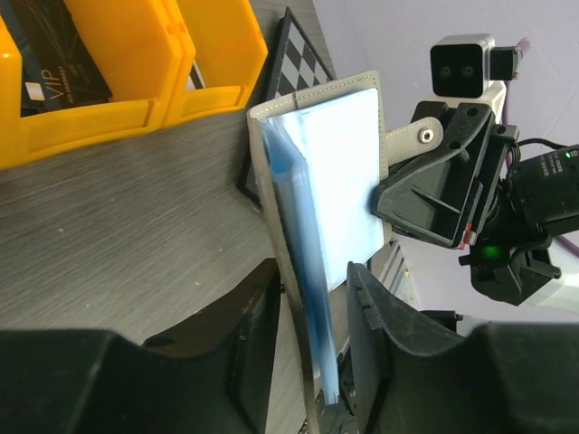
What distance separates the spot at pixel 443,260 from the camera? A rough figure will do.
82 centimetres
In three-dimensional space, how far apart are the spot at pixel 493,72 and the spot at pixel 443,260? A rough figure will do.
60 centimetres
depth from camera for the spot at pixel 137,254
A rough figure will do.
31 centimetres
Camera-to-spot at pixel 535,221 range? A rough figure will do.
30 centimetres
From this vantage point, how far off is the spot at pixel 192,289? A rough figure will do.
35 centimetres
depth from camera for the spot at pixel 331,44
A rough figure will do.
73 centimetres
